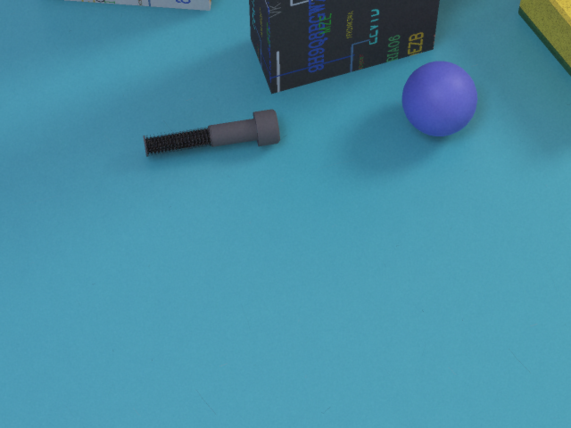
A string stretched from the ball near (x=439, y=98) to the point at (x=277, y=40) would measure 9 cm.
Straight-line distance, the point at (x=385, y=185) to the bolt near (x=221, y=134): 9 cm.
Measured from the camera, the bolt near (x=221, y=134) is 89 cm away.
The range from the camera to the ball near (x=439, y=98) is 87 cm.
